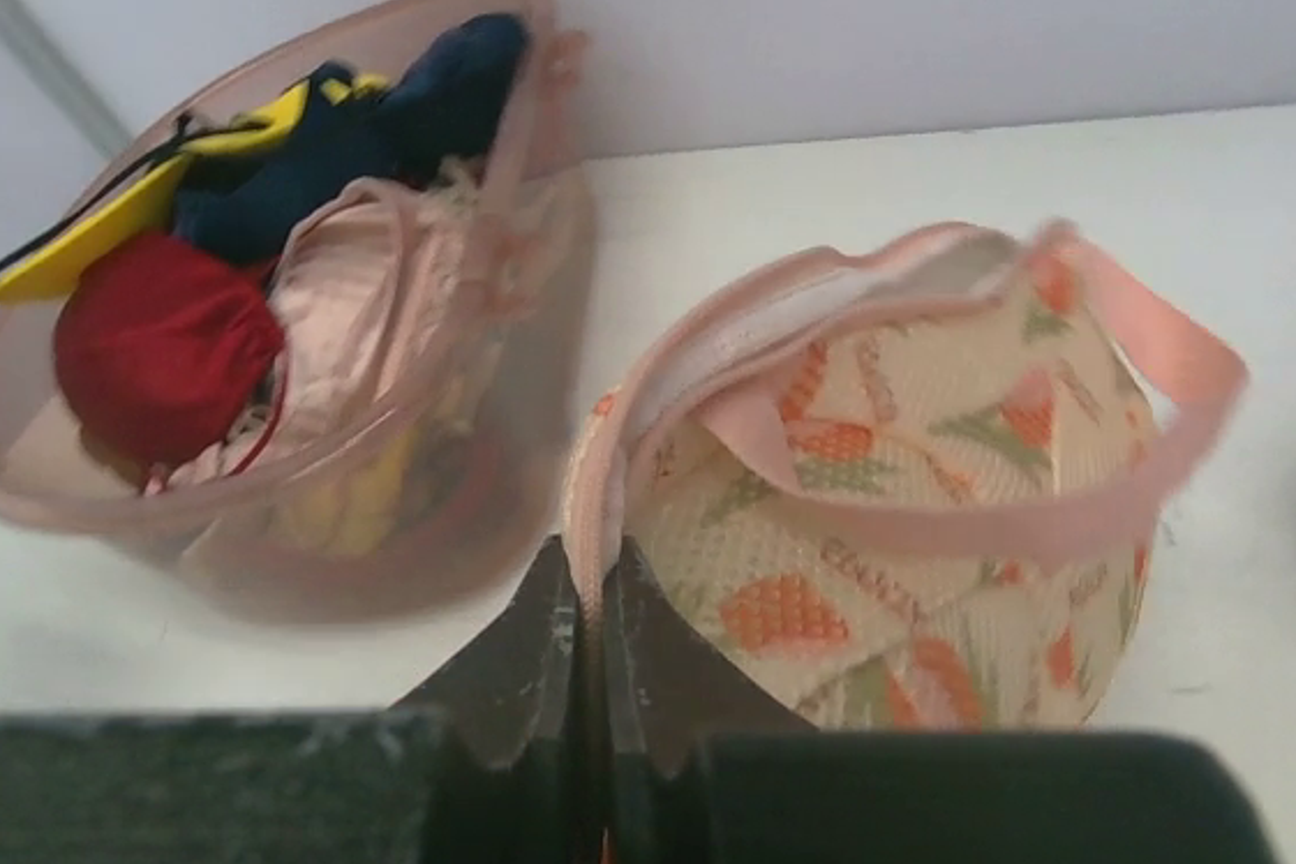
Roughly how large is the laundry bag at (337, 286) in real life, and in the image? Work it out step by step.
True size ~ 30.2 cm
Edges: (27, 247), (581, 317)
Size in the image = sqrt((581 - 27)**2 + (317 - 247)**2) = 558 px
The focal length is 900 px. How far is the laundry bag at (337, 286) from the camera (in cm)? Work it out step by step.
Distance = focal length * true size / size in the image = 900 * 30.2 / 558 = 48.7 cm
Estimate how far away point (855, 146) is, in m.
0.596
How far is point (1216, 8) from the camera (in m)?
0.471
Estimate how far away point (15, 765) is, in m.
0.033
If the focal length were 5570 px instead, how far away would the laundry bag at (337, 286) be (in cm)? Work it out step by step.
Distance = focal length * true size / size in the image = 5570 * 30.2 / 558 = 301.5 cm
